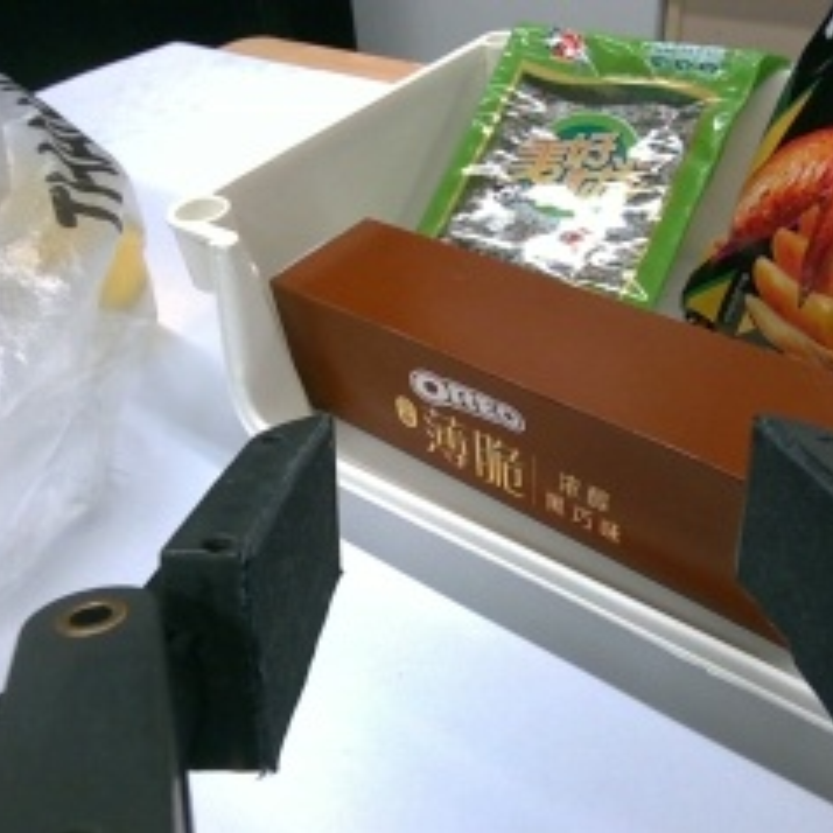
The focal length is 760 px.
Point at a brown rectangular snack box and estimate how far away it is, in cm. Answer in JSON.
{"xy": [579, 435], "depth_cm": 19.3}
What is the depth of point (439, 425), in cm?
23.0
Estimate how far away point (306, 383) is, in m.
0.27
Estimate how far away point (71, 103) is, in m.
0.54
